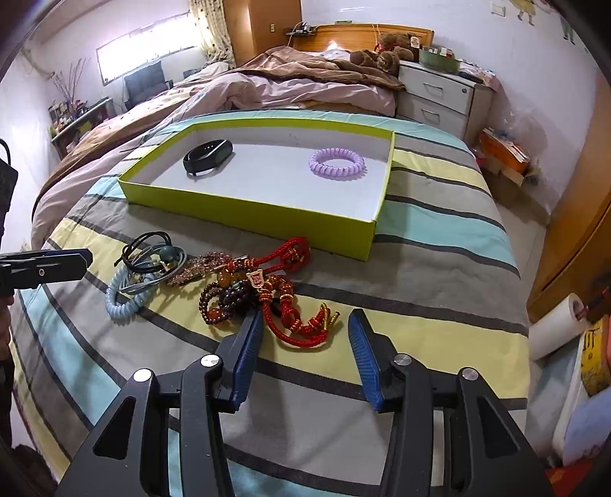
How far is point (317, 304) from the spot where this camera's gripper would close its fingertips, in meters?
0.012

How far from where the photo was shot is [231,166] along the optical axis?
9.31 inches

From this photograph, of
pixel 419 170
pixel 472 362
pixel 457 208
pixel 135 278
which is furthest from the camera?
pixel 419 170

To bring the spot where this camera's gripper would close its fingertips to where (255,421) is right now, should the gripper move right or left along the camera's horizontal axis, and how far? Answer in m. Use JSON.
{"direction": "left", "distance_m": 0.025}

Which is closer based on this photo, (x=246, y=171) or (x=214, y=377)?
(x=214, y=377)

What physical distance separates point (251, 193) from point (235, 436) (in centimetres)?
18.6

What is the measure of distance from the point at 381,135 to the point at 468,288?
17.4 centimetres

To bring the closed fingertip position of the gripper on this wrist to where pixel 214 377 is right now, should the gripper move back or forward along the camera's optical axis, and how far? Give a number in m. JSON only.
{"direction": "back", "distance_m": 0.060}

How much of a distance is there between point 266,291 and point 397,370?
0.079 m

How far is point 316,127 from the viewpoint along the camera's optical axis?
0.238 m

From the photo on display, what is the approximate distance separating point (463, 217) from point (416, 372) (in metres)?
0.159

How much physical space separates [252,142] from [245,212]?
171 mm

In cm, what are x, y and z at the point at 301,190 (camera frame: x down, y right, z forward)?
(-5.7, -0.2, 19.8)

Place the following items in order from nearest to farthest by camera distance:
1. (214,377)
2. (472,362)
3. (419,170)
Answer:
(214,377)
(472,362)
(419,170)

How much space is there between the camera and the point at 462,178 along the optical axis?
206mm

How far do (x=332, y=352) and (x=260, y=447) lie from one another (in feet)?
0.206

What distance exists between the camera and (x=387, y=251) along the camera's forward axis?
0.151 metres

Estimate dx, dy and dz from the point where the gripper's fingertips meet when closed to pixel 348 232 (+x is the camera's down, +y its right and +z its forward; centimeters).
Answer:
(-5.1, 2.5, 0.5)

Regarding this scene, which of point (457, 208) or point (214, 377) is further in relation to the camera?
point (457, 208)

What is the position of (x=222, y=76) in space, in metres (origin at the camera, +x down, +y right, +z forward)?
(-0.635, -0.285, 0.611)

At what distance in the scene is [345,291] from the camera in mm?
137

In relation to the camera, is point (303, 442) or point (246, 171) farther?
point (246, 171)

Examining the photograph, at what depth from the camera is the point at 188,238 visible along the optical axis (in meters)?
0.175

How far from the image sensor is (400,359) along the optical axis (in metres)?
0.075

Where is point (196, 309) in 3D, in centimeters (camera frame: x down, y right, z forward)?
(3.3, -6.8, 13.6)

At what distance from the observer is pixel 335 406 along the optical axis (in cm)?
9.7

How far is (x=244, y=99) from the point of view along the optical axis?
0.683 metres
